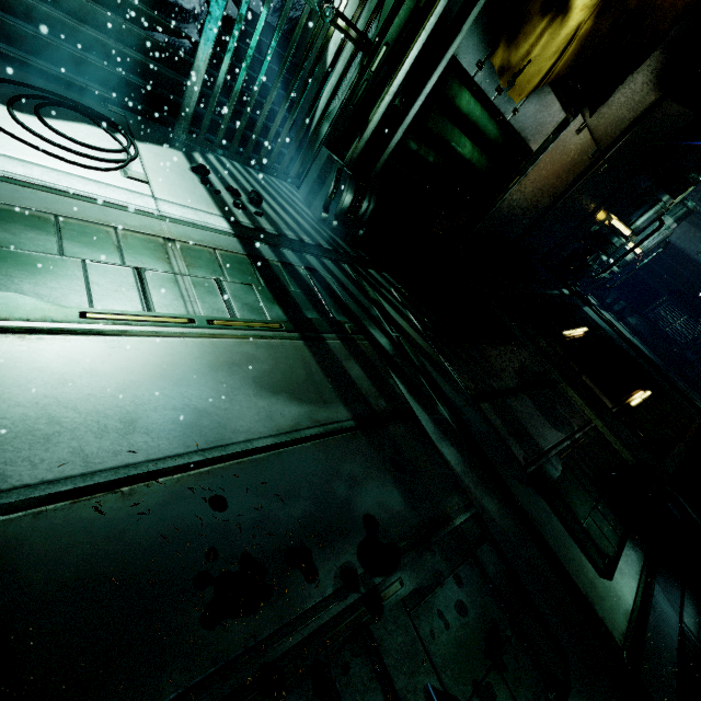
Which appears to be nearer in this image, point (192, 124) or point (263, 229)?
point (263, 229)

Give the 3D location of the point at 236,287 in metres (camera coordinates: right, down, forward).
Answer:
(-0.75, -0.41, 2.31)

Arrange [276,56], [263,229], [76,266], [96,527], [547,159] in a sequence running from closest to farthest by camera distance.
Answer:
[96,527], [76,266], [263,229], [276,56], [547,159]

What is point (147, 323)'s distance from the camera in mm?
1716

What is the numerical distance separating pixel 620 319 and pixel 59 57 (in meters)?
13.7

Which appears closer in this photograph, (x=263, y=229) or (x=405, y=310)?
(x=263, y=229)

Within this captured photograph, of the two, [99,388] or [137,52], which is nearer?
[99,388]

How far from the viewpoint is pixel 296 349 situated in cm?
222

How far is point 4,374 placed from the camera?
4.06 ft

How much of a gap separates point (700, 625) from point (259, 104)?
20.8 feet

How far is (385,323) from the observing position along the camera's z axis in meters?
3.18

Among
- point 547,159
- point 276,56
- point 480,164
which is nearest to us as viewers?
point 276,56

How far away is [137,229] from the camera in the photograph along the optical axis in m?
2.13

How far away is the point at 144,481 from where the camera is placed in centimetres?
126

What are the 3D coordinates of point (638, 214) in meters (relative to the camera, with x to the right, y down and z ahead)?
(6.42, -3.04, 7.82)

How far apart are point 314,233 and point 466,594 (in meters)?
3.19

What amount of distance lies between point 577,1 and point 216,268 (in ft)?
15.7

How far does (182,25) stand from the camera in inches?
129

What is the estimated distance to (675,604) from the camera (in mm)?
2850

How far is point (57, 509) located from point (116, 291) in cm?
106

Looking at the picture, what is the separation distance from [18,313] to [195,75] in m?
2.63

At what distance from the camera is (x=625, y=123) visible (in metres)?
5.98

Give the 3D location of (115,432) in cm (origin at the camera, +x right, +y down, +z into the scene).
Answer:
(-88, 31, 132)
